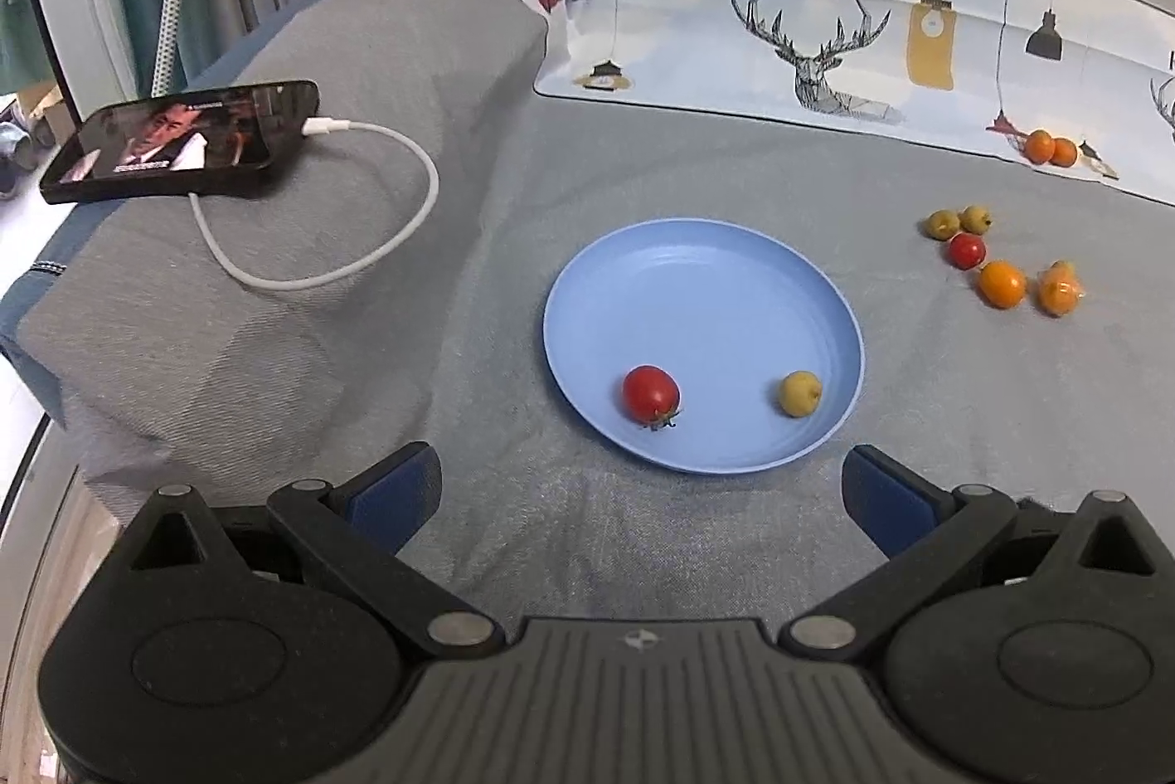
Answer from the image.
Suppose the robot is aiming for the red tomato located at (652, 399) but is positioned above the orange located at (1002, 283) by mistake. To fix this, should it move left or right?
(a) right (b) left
b
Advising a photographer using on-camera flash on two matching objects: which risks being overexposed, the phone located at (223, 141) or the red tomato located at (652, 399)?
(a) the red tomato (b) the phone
b
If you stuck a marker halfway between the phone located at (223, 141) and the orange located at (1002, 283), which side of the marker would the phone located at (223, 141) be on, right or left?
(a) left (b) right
a
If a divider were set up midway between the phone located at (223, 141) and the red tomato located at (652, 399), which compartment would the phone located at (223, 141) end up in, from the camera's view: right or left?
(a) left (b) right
a
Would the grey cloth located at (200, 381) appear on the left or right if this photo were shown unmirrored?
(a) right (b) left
b
